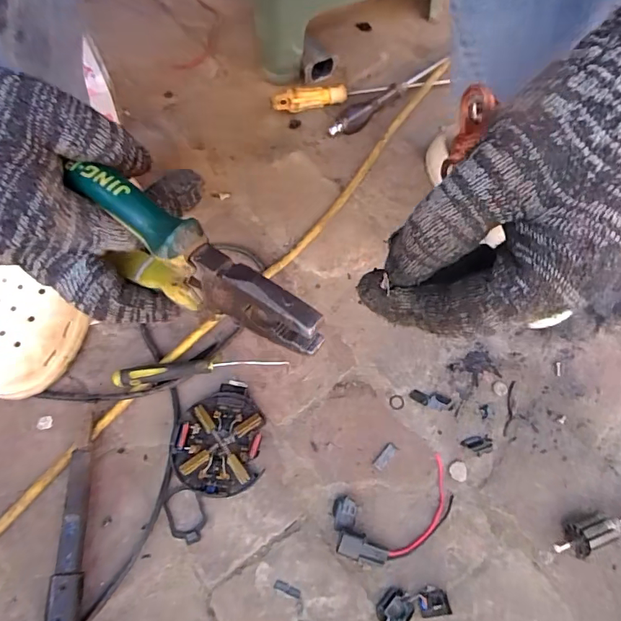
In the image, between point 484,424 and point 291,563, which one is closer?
point 291,563

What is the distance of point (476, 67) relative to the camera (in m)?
0.371

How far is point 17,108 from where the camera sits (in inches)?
7.84

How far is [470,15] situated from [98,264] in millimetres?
298

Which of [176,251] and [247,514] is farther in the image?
[247,514]

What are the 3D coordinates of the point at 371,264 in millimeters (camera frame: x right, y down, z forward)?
(68, -51, 513)

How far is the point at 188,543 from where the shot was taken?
391 mm

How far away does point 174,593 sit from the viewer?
1.257ft

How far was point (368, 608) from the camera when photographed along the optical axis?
378 millimetres

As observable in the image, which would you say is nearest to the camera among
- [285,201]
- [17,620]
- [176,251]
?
[176,251]

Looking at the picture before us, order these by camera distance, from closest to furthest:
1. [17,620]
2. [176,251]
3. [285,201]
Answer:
[176,251] < [17,620] < [285,201]

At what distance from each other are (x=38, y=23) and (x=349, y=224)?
0.333 metres

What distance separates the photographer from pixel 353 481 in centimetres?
42.2

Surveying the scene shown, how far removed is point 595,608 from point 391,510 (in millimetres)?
184

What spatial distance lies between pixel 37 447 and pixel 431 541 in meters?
0.362

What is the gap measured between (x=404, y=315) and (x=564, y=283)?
0.061 metres

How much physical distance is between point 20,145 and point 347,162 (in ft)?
1.406

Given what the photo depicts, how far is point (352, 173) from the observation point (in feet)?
1.877

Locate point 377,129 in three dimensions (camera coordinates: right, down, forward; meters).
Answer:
(0.087, -0.237, 0.600)

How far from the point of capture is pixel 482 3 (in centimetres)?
30.8

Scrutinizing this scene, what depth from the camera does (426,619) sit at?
37.5 cm

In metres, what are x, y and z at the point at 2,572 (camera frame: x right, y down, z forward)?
(-0.252, 0.214, 0.376)
